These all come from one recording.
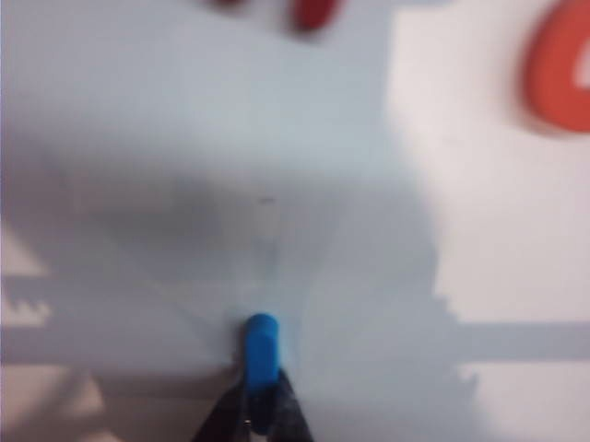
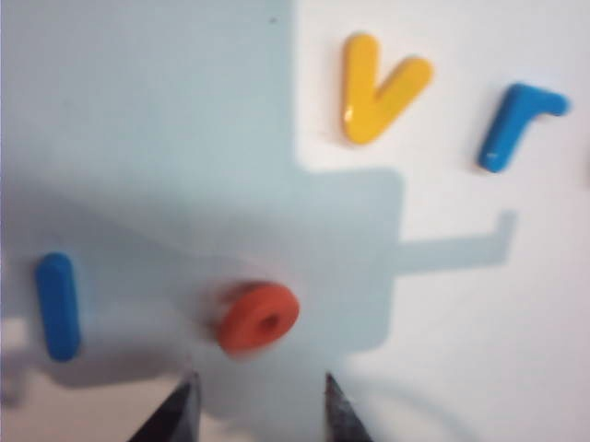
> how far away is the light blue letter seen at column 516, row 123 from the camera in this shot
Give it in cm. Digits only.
11.2
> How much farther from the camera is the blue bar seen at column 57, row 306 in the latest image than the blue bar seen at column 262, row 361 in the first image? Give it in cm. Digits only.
2.8
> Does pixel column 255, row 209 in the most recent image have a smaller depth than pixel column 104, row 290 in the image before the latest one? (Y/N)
N
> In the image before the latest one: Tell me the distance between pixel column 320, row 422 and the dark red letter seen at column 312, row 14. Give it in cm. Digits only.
8.6
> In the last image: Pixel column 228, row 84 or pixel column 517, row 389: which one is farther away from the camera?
pixel column 517, row 389
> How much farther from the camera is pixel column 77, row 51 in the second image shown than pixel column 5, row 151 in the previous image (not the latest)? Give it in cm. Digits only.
2.2
